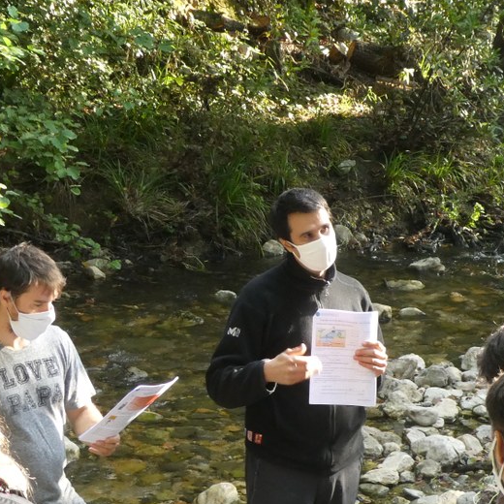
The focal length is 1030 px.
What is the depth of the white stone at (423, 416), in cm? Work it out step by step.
Endpoints: (407, 417), (444, 419)
Physical size ≈ 25.7 cm
Size in the image = √((444 − 407)² + (419 − 417)²) = 37 px
Distance = focal length × physical size / size in the image = 1030 × 25.7 / 37 = 715.4 cm
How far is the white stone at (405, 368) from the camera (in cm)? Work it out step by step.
Endpoints: (387, 366), (425, 366)
Physical size ≈ 30.3 cm
Size in the image = 425 − 387 = 38 px
Distance = focal length × physical size / size in the image = 1030 × 30.3 / 38 = 821.3 cm
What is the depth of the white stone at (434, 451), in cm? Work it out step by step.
Endpoints: (414, 440), (460, 461)
Physical size ≈ 32.7 cm
Size in the image = √((460 − 414)² + (461 − 440)²) = 51 px
Distance = focal length × physical size / size in the image = 1030 × 32.7 / 51 = 660.4 cm
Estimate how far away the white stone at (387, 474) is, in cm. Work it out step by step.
Endpoints: (363, 473), (412, 479)
Physical size ≈ 30.7 cm
Size in the image = √((412 − 363)² + (479 − 473)²) = 49 px
Distance = focal length × physical size / size in the image = 1030 × 30.7 / 49 = 645.3 cm
